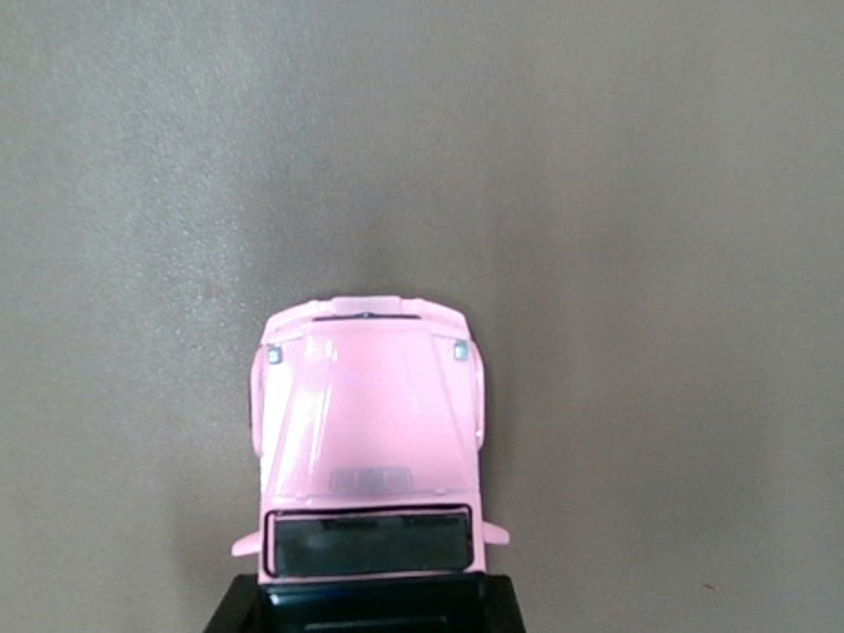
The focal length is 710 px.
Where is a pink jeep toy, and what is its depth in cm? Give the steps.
Pixel: (367, 382)
Opposite edges: (357, 298), (372, 575)
Size in the image = √((372 − 357)² + (575 − 298)²) = 277 px
Actual size ≈ 5.7 cm
Depth = focal length × actual size ÷ size in the image = 710 × 5.7 ÷ 277 = 14.6 cm
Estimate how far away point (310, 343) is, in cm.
14.6
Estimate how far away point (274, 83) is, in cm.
16.1
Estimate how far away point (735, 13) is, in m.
0.17
